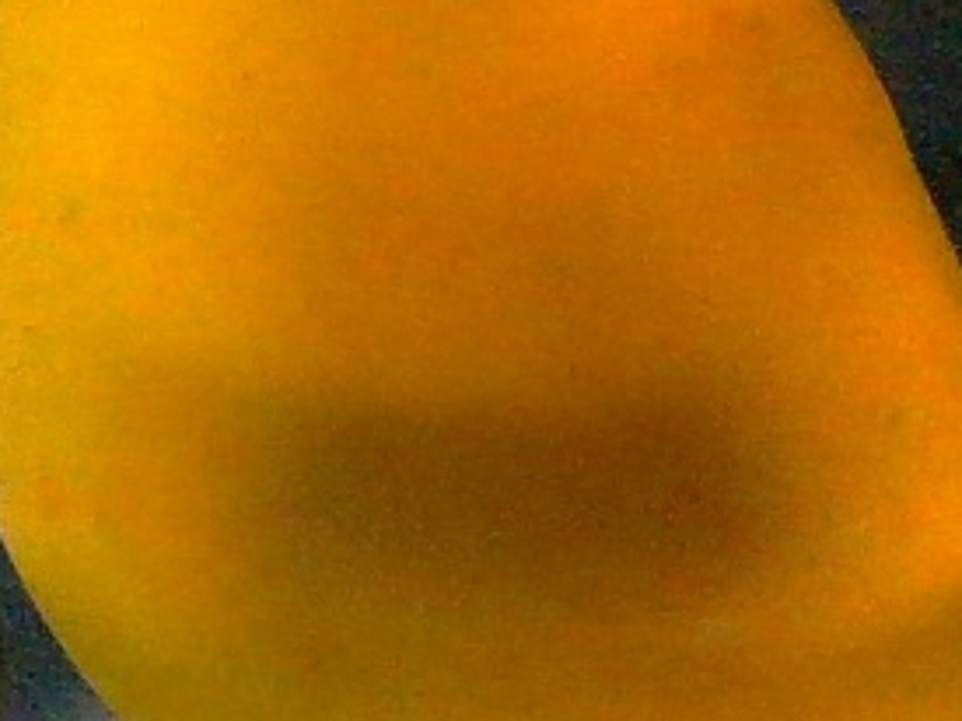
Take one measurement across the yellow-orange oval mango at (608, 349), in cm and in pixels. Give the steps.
Physical span ≈ 5.7 cm
Endpoints: (41, 608), (929, 203)
Span in the image = √((929 - 41)² + (608 - 203)²) = 976 px
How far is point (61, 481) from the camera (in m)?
0.076
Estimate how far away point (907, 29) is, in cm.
12.7
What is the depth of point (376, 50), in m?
0.072
